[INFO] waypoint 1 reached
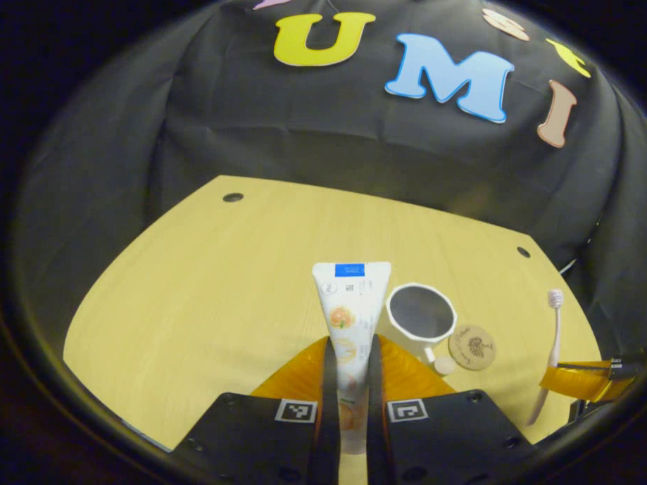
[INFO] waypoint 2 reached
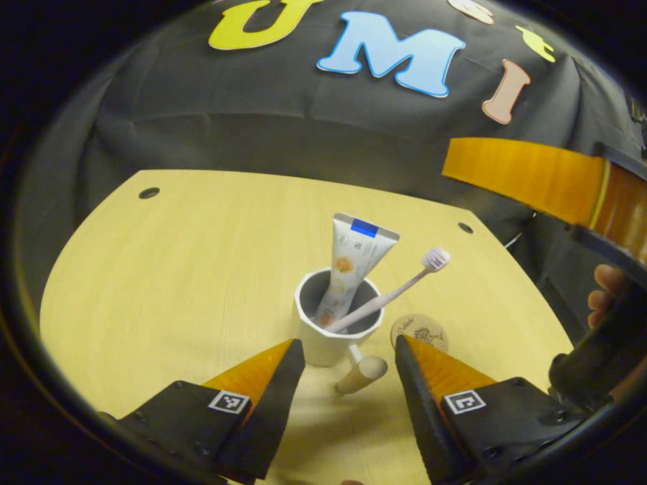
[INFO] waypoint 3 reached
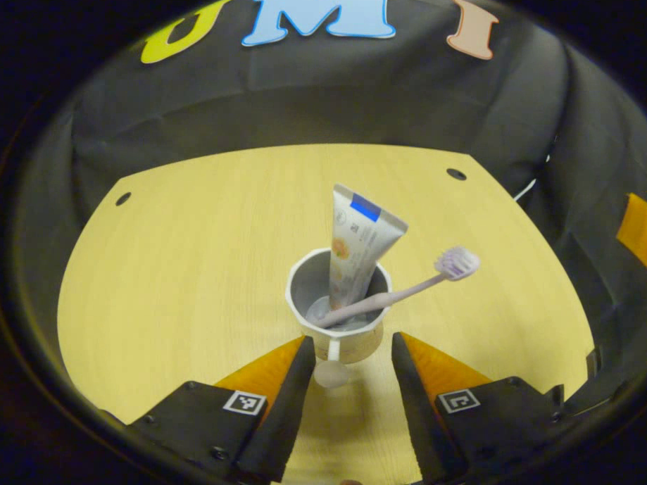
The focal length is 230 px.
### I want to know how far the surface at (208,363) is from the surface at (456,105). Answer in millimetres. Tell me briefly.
758 millimetres

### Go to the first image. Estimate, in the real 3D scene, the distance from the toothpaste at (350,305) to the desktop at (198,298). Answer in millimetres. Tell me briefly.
The distance is about 319 millimetres.

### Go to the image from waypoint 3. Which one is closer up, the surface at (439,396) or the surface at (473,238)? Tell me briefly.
The surface at (439,396), it seems.

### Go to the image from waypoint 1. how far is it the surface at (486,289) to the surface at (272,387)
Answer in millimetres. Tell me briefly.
approx 480 millimetres

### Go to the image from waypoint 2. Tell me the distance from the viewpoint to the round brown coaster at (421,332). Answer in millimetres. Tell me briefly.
About 308 millimetres.

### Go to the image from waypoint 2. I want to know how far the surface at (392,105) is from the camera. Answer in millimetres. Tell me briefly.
The depth is 512 millimetres.

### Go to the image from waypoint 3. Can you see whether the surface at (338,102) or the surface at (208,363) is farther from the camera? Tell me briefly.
The surface at (338,102).

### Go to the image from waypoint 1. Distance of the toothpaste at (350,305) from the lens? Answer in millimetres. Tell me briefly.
Somewhere near 104 millimetres.

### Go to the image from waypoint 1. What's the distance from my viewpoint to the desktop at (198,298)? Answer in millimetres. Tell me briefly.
About 322 millimetres from the camera.

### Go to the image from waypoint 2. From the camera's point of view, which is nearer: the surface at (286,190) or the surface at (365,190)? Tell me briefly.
Should be the surface at (286,190).

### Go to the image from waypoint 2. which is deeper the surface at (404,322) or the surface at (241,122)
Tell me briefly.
Probably the surface at (241,122).

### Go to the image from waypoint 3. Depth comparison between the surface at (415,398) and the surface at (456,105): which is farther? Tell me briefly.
The surface at (456,105) is more distant.

